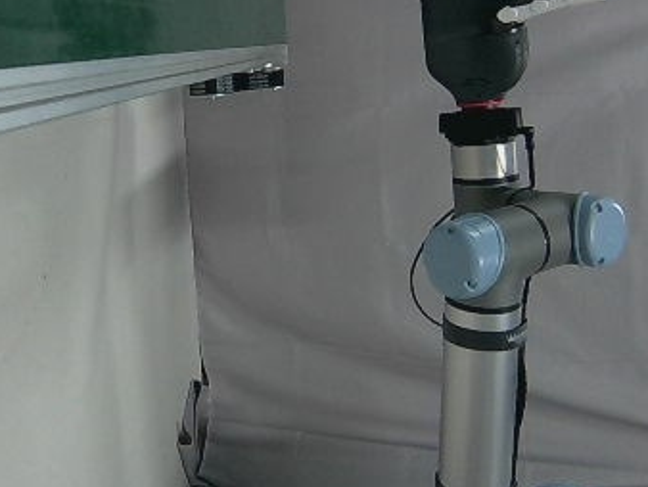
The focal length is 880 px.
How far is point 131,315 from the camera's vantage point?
106.3 centimetres

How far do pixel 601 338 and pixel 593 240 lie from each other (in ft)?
1.664

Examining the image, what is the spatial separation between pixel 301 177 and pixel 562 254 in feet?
1.720

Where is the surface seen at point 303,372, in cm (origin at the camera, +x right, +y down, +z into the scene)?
(-3.4, 20.8, 144.9)

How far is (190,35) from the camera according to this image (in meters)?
0.517

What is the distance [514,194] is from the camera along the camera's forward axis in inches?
37.89

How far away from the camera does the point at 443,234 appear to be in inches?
34.19

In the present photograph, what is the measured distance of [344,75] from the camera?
1313 mm

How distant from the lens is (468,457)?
0.932 metres

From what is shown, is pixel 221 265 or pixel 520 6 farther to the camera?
pixel 221 265

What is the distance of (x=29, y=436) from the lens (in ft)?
2.480

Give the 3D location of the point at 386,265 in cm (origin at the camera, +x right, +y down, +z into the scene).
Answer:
(9.5, 3.3, 138.2)

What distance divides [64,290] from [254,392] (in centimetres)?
67.1

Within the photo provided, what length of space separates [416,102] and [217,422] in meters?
0.609

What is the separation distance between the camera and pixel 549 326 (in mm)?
1386

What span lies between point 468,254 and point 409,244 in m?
0.521

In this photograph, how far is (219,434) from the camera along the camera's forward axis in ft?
4.783

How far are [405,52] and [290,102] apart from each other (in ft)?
0.607

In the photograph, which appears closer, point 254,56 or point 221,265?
point 254,56

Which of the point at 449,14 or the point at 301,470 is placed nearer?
the point at 449,14

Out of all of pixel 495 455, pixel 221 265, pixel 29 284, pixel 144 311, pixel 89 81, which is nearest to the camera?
pixel 89 81

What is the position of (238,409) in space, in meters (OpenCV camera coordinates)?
(-0.141, 0.273, 1.472)

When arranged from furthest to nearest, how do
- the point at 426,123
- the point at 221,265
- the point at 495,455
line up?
1. the point at 221,265
2. the point at 426,123
3. the point at 495,455
